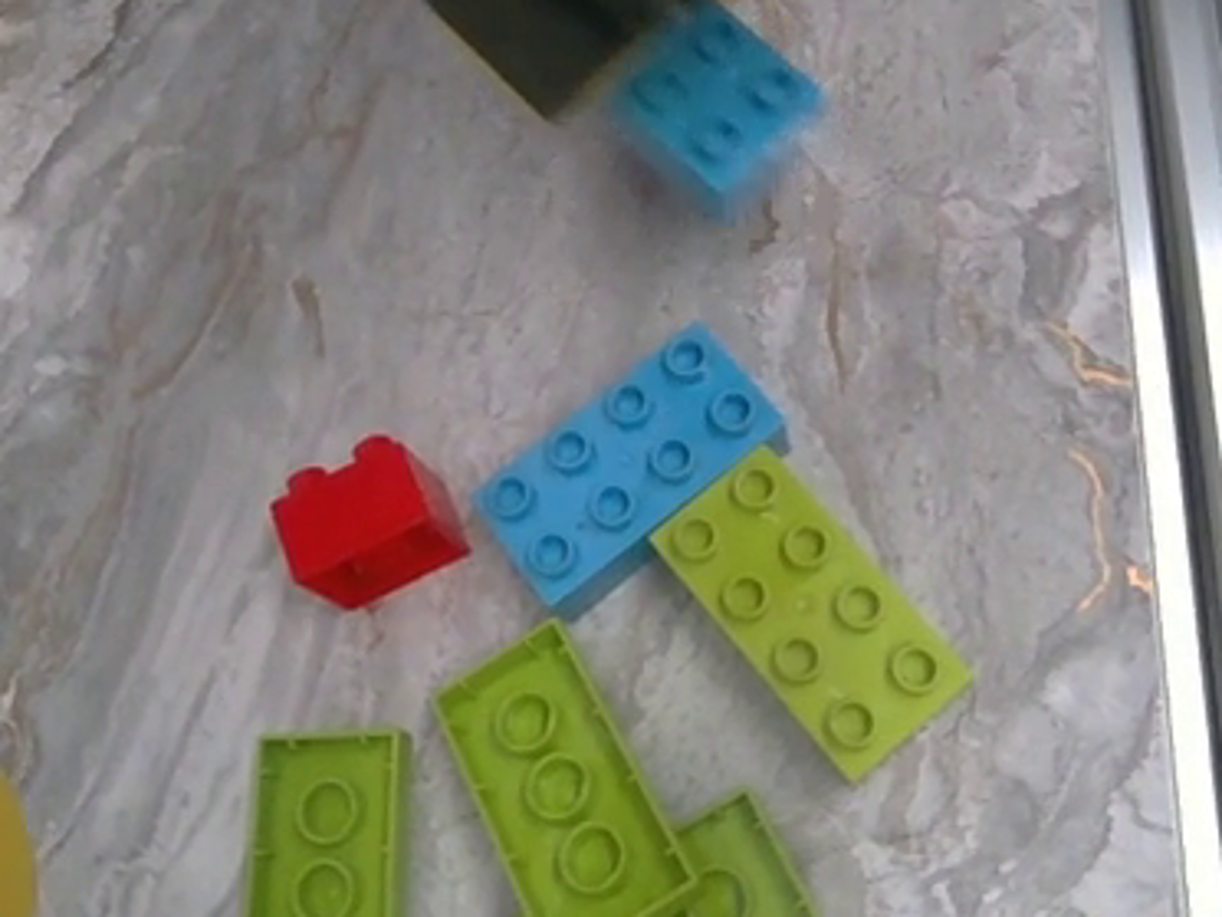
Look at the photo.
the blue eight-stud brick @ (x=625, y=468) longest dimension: 6.3 centimetres
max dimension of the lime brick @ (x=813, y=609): 6.3 centimetres
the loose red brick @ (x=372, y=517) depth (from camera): 26.9 centimetres
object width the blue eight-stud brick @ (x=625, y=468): 3.1 centimetres
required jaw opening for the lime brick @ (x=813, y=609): 3.2 centimetres
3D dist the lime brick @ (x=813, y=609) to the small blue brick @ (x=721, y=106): 10.4 centimetres
